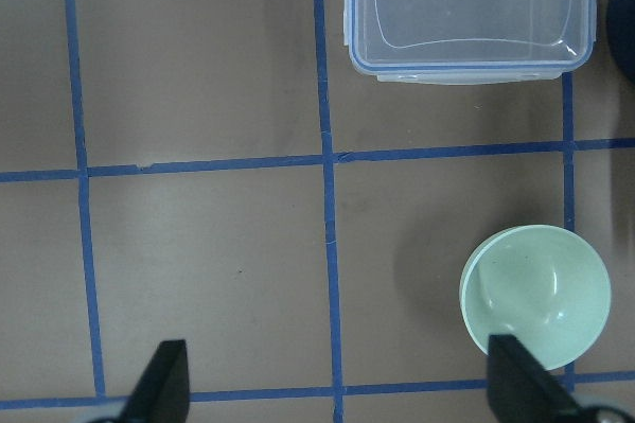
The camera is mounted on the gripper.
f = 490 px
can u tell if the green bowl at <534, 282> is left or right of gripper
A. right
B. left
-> A. right
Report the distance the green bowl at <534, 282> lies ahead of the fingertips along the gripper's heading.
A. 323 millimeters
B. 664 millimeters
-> A. 323 millimeters
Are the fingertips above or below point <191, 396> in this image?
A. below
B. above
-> B. above
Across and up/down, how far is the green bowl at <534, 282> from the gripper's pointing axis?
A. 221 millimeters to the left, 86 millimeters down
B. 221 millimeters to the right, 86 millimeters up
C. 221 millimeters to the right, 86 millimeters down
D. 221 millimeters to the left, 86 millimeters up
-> C. 221 millimeters to the right, 86 millimeters down
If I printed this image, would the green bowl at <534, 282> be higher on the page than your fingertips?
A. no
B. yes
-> B. yes
